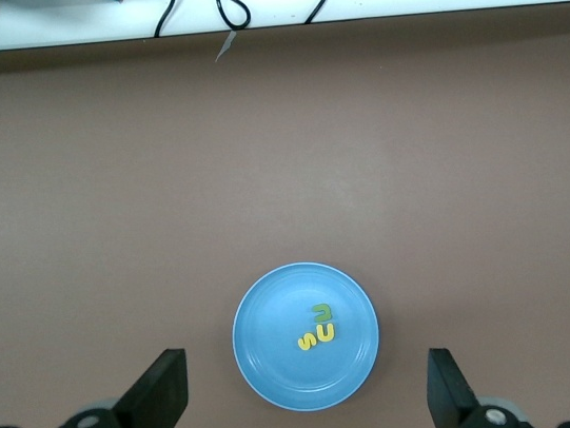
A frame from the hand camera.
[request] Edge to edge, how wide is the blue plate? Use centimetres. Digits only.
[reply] 19.9
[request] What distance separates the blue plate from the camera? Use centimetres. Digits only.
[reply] 56.7
